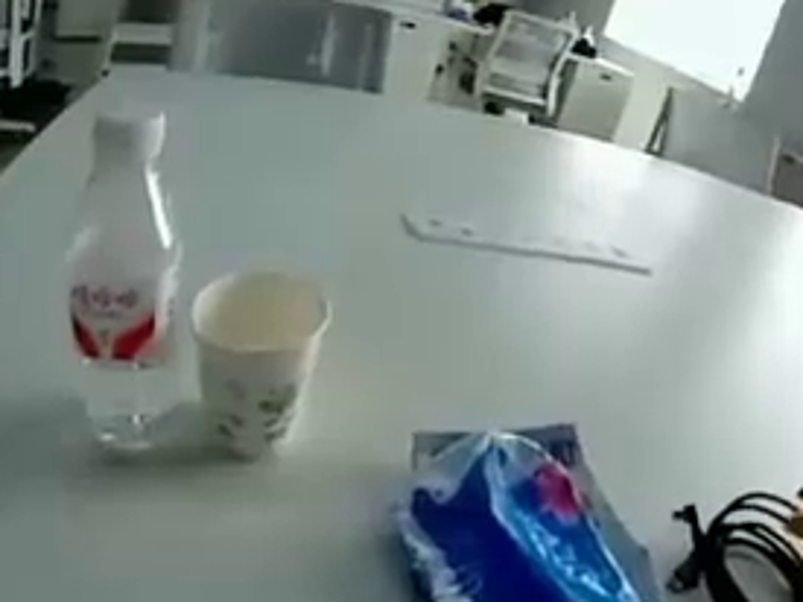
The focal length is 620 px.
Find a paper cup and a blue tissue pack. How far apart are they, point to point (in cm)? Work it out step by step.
Paper cup: at (261, 322), depth ≈ 32.1 cm
Blue tissue pack: at (535, 585), depth ≈ 26.3 cm
Offset in the image plane ≈ 18.7 cm
Depth offset = 32.1 − 26.3 = 5.8 cm
Total distance = √(offset in the image plane² + depth offset²) = √(18.7² + 5.8²) = 19.6 cm
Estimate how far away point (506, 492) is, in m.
0.299
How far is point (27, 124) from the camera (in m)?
2.245
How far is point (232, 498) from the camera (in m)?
0.295
